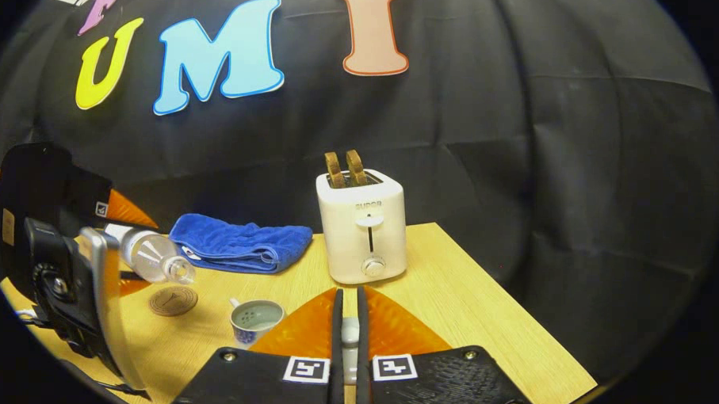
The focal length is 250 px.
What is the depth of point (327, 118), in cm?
53.8
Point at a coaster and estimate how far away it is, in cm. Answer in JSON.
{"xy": [174, 299], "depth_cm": 28.6}
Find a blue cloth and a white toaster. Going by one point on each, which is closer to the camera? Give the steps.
Blue cloth: at (248, 247), depth ≈ 44.8 cm
White toaster: at (361, 210), depth ≈ 33.0 cm
Depths: 33.0 < 44.8
Answer: white toaster
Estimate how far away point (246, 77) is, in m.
0.488
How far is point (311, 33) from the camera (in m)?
0.489
